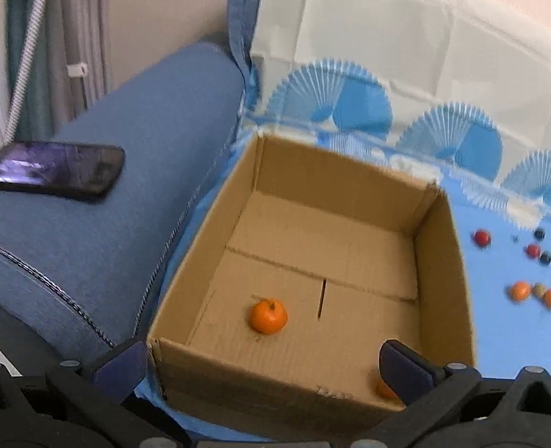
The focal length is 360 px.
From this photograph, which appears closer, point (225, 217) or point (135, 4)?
point (225, 217)

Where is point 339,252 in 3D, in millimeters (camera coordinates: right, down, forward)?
(89, 39, 492)

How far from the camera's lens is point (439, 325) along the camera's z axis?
367mm

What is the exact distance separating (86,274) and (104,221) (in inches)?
2.24

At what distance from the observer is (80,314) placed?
10.00 inches

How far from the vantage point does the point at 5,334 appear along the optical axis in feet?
0.80

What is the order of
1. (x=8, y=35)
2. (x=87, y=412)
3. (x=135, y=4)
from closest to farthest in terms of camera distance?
(x=87, y=412) < (x=8, y=35) < (x=135, y=4)

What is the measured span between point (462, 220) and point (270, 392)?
0.56 meters

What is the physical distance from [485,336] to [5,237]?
605 millimetres

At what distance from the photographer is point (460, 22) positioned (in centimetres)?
59.8

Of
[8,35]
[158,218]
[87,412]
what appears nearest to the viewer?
[87,412]

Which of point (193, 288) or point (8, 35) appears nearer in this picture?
point (193, 288)

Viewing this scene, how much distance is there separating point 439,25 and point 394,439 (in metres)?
0.79

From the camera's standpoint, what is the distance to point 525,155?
2.312 feet

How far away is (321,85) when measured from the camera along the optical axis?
2.333 feet

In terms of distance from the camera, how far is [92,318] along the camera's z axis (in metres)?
0.27

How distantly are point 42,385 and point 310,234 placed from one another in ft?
1.46

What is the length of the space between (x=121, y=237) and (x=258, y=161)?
0.25 m

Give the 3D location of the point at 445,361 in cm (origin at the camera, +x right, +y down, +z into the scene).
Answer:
(17.8, 13.9, 32.2)

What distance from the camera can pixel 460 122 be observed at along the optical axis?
70.0 centimetres

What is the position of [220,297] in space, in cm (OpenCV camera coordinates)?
(-6.4, 8.4, 40.3)

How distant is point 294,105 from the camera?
0.74 m

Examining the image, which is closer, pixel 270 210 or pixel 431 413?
pixel 431 413
